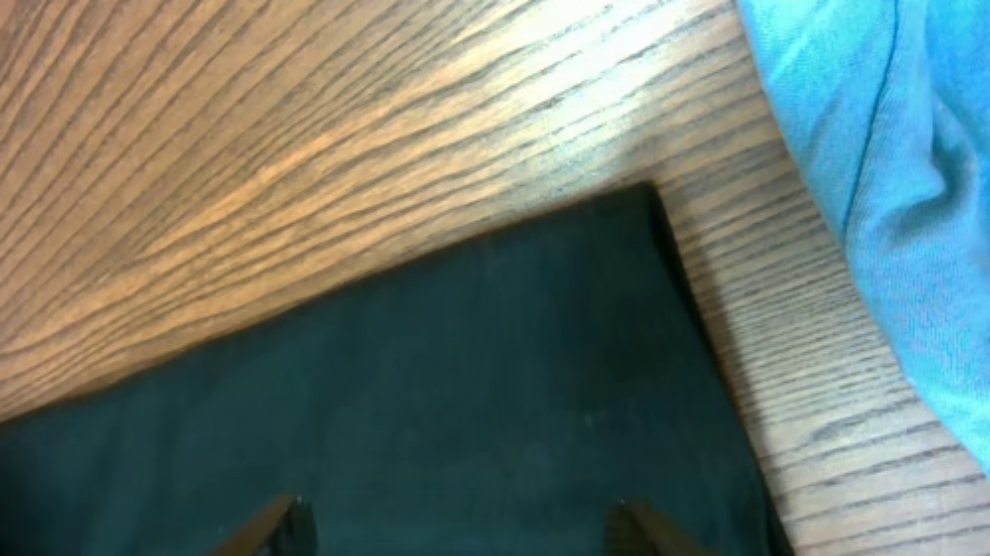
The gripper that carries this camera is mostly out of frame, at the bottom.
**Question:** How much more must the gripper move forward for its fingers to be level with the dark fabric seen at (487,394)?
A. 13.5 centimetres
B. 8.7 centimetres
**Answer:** A.

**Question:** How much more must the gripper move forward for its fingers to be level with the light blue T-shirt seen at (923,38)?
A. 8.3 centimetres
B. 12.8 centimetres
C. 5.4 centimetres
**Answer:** A.

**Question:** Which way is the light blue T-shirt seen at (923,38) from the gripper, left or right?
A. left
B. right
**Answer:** B.

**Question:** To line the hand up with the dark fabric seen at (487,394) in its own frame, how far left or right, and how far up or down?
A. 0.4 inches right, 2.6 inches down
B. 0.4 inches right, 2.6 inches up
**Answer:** A.

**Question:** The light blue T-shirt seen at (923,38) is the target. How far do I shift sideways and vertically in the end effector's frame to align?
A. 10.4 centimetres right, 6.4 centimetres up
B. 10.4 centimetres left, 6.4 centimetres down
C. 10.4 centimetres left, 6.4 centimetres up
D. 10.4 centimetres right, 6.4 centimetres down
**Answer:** A.

